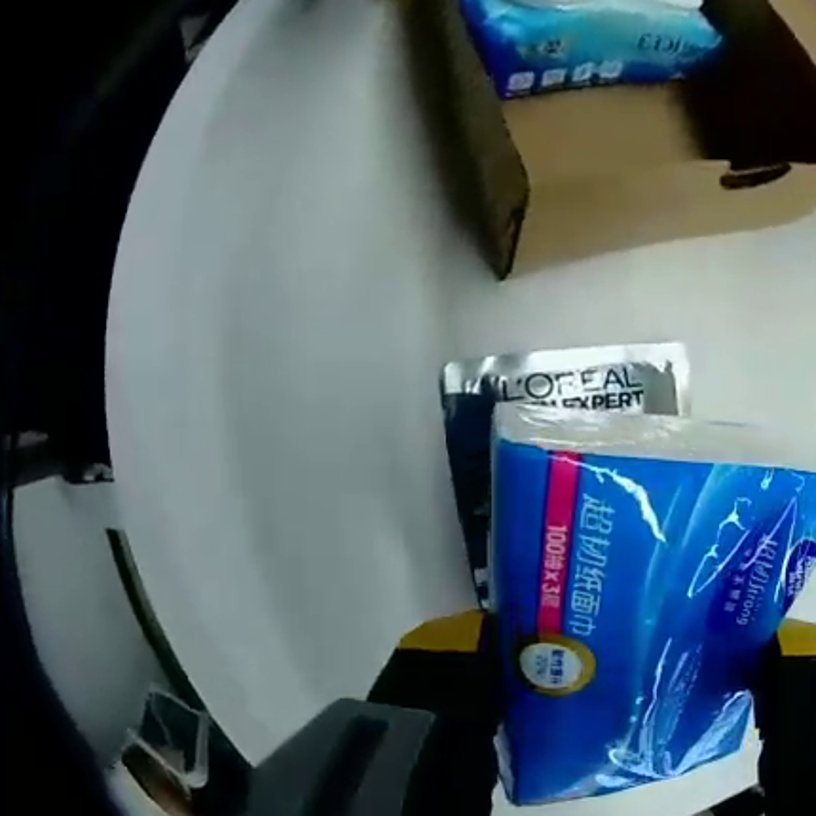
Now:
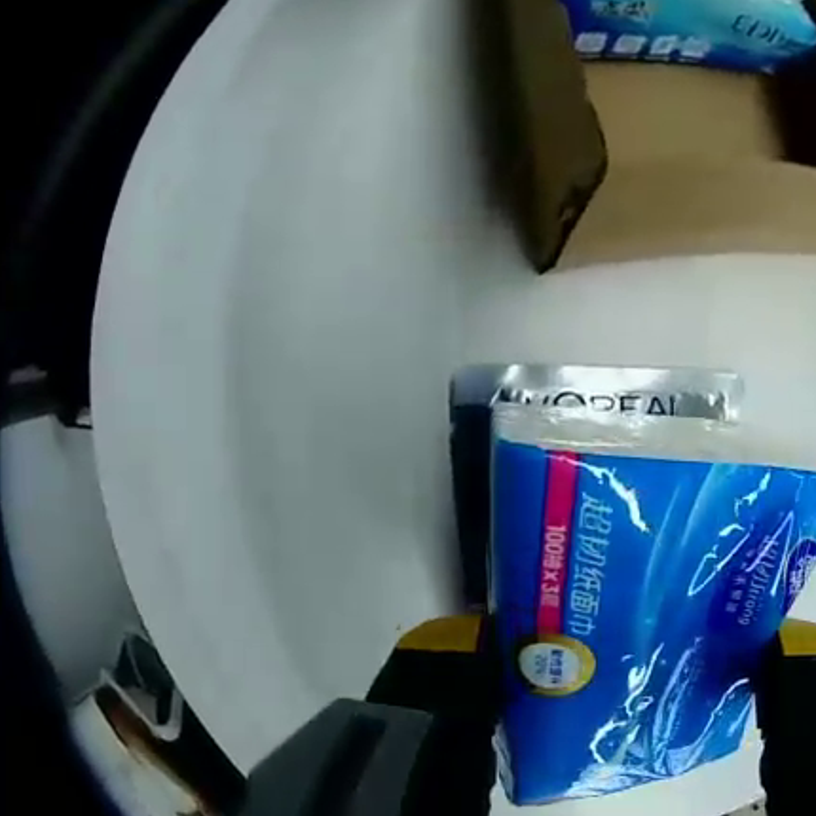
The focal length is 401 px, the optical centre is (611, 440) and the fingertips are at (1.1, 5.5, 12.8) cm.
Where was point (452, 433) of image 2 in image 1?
[446, 428]
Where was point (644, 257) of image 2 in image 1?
[587, 253]
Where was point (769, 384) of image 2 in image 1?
[716, 350]
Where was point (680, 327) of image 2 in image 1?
[630, 308]
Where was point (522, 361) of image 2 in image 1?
[497, 352]
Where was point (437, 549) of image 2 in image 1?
[436, 547]
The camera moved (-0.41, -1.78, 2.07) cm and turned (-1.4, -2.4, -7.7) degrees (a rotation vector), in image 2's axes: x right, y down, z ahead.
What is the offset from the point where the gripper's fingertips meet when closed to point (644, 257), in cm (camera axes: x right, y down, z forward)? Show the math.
Same point in image 1: (587, 253)
Lens distortion: too large to triangulate
Depth by eye ≈ 13.7 cm
Right of the camera ≈ 1.2 cm
Down from the camera ≈ -6.8 cm
From the fingertips = (right, down, depth) − fingertips = (1.2, -6.8, 13.7) − (1.1, 5.5, 12.8) = (0.1, -12.3, 0.9) cm
If I closed now, would that point be between the fingertips? no
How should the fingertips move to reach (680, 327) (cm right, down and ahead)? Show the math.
Same point in image 1: (630, 308)
Lens distortion: small
Corrected for the turn = (630, 308) rotated by (1.4, 2.4, 7.7) degrees = (665, 301)
Parallax in y = 301 − 327 = -26 px
Pixels from centre = 301 − 440 = -139 px
Depth = (focal length × move down − pixels from centre × move ahead) / parallax = (401 × (-1.78) − (-139) × 2.07) / (-26) = (-713.78 − (-287.73)) / (-26) = -426.05 / (-26) = 16.4 cm
Right of the camera ≈ 2.9 cm
Down from the camera ≈ -4.8 cm
From the fingertips = (right, down, depth) − fingertips = (2.9, -4.8, 16.4) − (1.1, 5.5, 12.8) = (1.8, -10.3, 3.6) cm
If I closed now, would that point be between the fingertips? no
